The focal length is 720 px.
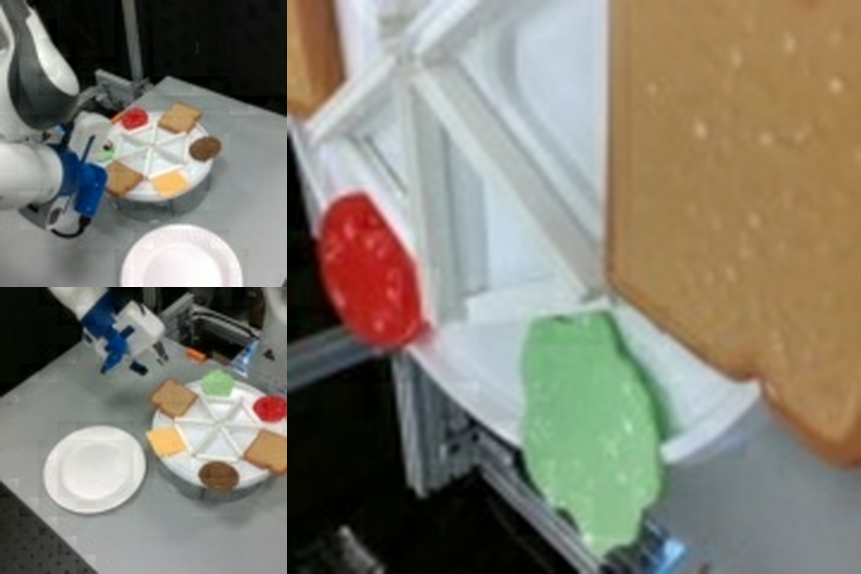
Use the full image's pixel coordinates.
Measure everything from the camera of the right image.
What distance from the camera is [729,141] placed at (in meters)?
0.126

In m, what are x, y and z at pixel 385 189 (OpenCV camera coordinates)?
(-0.079, -0.045, 0.270)

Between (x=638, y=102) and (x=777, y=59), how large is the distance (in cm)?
4.0

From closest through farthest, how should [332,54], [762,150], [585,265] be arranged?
[762,150] < [585,265] < [332,54]

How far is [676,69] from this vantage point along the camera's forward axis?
133 millimetres

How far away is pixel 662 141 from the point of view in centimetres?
14.2

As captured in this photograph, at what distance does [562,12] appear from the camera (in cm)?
17.7

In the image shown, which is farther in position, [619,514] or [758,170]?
[619,514]

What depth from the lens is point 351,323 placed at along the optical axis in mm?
308

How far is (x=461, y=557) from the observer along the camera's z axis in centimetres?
92.2

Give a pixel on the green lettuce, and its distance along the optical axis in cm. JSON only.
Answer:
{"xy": [590, 423], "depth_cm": 21.4}

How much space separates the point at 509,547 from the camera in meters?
0.885

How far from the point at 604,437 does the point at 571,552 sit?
540mm

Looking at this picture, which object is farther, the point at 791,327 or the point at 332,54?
the point at 332,54

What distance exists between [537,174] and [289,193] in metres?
0.584

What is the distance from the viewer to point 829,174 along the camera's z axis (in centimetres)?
10.8

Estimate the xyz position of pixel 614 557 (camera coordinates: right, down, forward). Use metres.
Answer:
(0.015, 0.227, 0.669)

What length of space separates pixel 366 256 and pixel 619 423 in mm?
143
